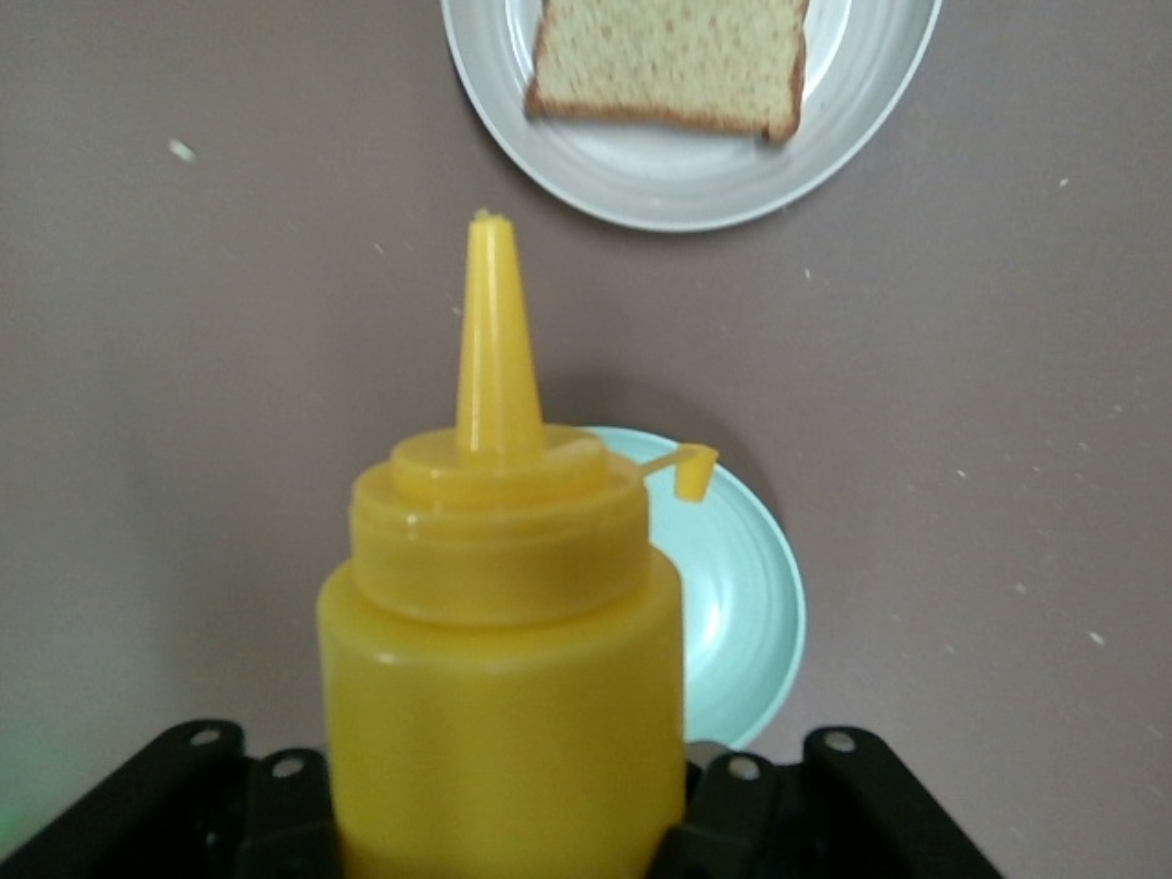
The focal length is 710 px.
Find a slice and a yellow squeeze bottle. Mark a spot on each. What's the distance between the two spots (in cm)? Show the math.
Slice: at (715, 65), depth ≈ 28.8 cm
Yellow squeeze bottle: at (502, 621), depth ≈ 7.7 cm
Offset across the image ≈ 18.4 cm
Depth offset = 28.8 − 7.7 = 21.1 cm
Straight-line distance = √(offset across the image² + depth offset²) = √(18.4² + 21.1²) = 28.0 cm
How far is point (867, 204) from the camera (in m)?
0.315
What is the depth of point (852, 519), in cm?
35.2
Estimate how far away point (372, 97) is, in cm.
32.9
